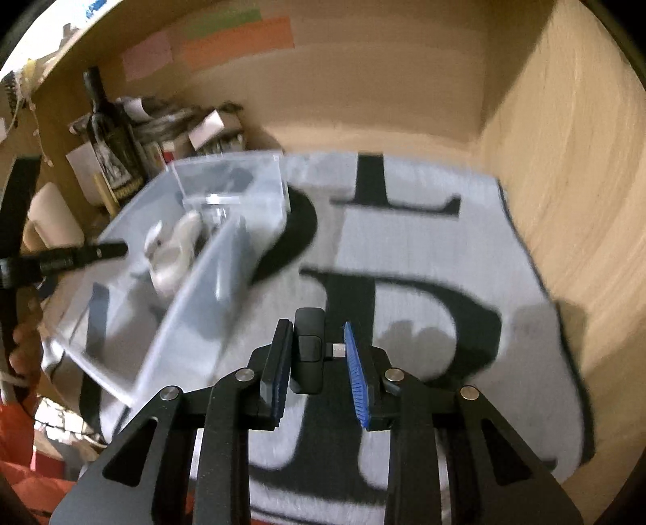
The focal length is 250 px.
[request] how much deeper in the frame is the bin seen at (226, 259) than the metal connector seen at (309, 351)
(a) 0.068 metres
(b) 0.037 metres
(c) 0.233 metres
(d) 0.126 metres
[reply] (a)
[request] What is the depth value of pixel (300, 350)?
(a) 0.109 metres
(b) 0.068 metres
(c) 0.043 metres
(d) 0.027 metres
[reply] (a)
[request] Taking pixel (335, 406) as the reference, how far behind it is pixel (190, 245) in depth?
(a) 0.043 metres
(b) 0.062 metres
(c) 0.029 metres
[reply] (b)
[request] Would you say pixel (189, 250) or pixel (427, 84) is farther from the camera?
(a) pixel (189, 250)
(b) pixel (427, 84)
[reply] (b)
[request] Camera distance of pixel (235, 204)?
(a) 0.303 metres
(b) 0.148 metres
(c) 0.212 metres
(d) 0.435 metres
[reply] (a)
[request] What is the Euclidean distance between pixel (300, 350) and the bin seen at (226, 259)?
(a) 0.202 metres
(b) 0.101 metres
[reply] (b)
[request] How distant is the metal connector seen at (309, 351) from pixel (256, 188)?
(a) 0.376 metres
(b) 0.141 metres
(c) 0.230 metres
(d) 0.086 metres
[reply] (c)
